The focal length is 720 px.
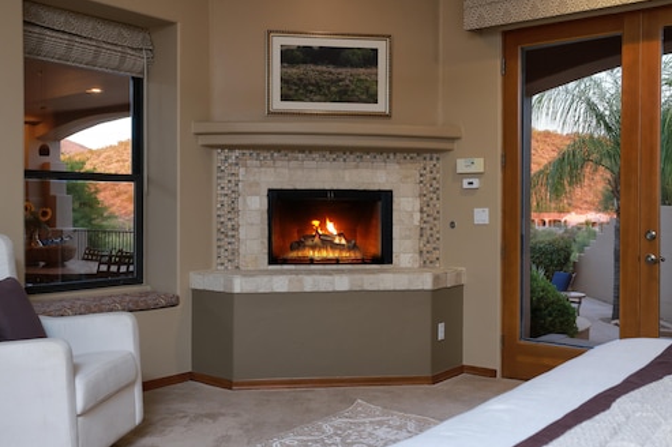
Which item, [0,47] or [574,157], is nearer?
[0,47]

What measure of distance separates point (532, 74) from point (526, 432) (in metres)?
3.71

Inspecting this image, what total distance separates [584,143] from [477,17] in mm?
1091

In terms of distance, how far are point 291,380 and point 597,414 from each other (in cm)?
329

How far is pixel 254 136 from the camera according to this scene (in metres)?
4.77

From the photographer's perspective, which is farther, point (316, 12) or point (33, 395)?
point (316, 12)

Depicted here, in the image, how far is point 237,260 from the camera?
5.00 metres

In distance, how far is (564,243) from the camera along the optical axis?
4.68 meters

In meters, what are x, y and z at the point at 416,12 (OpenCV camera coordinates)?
(0.57, -1.49, 5.07)

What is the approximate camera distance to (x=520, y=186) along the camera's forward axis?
15.8 ft

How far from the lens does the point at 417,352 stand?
15.5ft

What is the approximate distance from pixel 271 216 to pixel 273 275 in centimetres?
53

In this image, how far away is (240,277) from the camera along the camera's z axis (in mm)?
4588

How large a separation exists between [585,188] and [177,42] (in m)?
2.80

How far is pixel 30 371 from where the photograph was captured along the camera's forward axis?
9.22 ft

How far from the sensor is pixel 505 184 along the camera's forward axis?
486cm

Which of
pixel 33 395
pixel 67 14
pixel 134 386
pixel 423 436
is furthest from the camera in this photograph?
pixel 67 14

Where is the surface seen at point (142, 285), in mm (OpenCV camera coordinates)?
(-1312, 420, 4952)

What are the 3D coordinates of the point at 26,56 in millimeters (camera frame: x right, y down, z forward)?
(-1807, -977, 4269)

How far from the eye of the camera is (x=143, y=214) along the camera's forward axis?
4965 mm

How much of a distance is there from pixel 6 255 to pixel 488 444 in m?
2.81

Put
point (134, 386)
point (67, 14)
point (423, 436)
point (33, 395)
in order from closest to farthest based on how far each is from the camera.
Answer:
point (423, 436) < point (33, 395) < point (134, 386) < point (67, 14)
